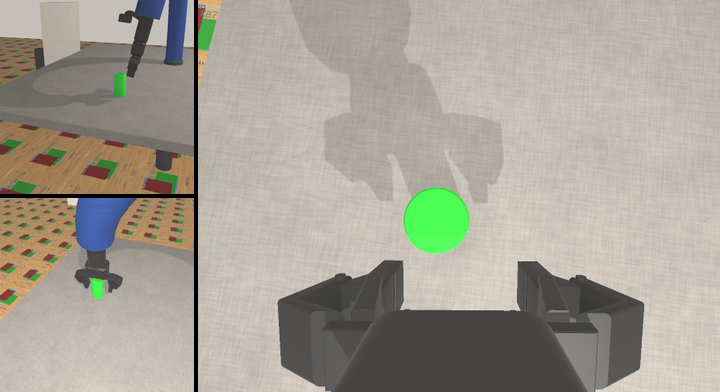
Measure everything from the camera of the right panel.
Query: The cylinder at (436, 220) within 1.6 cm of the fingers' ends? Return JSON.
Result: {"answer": false}
